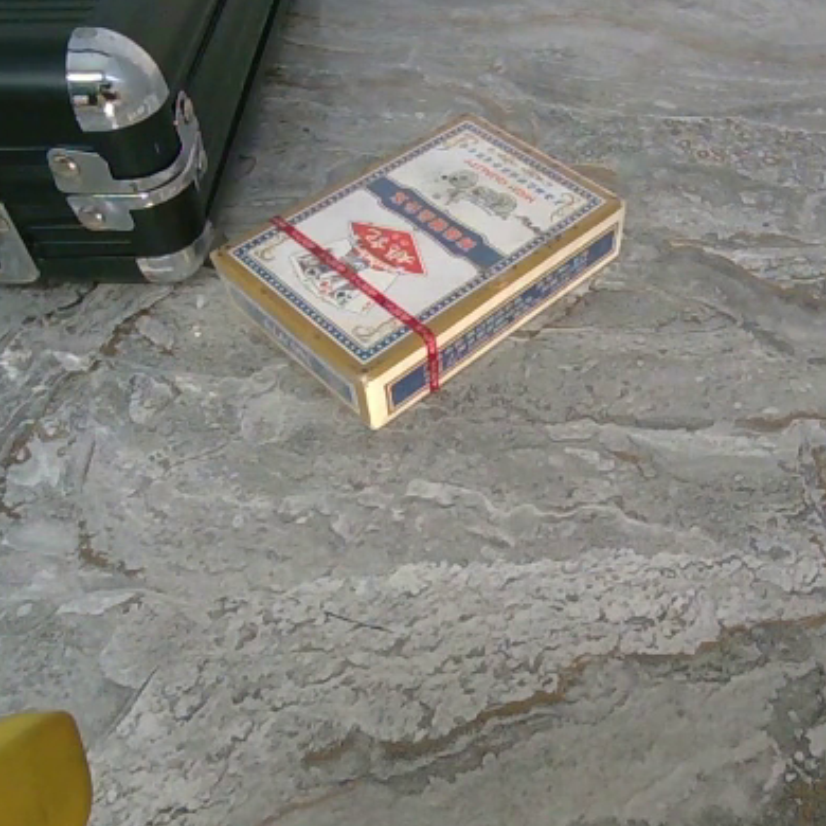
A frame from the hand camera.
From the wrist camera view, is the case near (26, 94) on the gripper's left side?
Yep.
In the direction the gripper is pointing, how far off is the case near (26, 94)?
~11.5 centimeters.
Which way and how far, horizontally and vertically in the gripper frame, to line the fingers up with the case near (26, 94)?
Left by 9.5 centimeters and up by 6.3 centimeters.
